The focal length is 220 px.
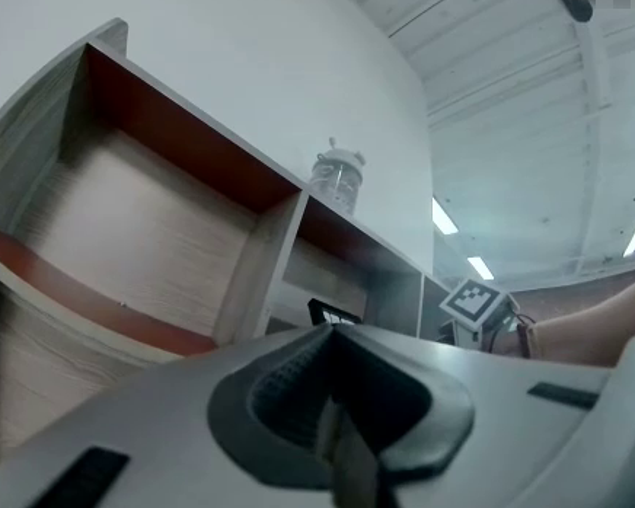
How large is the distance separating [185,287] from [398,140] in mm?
829

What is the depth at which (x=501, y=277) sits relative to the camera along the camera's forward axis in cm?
403.7

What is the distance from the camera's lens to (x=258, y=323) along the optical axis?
0.207m

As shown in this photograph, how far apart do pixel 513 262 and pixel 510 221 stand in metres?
1.587

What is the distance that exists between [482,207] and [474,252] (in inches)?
55.97

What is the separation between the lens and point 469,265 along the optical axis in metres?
3.888

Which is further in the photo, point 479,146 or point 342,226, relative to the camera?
point 479,146

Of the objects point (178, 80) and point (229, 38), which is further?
point (229, 38)

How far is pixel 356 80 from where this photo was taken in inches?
24.21

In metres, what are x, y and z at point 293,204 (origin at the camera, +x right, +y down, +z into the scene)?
(-0.029, -0.059, 0.258)

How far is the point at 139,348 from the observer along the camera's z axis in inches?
5.71

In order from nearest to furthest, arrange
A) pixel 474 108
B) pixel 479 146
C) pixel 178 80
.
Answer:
1. pixel 178 80
2. pixel 474 108
3. pixel 479 146

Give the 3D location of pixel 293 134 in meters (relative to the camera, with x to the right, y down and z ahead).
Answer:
(-0.053, -0.251, 0.419)

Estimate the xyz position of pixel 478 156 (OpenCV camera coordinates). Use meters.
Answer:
(1.577, -0.901, 1.688)

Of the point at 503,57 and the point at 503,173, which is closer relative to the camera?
the point at 503,57

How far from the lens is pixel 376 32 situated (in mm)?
881

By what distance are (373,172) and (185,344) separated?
58.7 centimetres

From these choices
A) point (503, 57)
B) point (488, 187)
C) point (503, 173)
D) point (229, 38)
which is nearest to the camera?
point (229, 38)

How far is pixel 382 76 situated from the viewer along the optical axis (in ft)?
2.521

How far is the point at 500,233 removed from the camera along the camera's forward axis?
8.851ft

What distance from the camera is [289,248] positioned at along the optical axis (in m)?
0.238

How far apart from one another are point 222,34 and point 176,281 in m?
0.508

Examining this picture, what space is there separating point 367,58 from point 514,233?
132.74 inches
